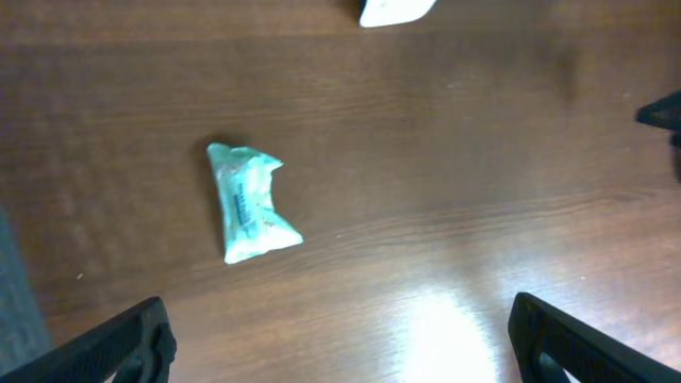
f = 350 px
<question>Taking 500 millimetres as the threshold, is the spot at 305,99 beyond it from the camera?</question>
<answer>no</answer>
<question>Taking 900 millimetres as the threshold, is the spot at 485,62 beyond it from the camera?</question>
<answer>no</answer>
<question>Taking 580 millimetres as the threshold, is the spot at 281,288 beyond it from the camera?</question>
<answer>no</answer>
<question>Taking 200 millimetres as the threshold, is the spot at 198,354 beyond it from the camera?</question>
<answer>yes</answer>
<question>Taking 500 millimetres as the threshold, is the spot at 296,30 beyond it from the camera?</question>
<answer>no</answer>
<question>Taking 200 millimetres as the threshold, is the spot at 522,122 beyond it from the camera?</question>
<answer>yes</answer>
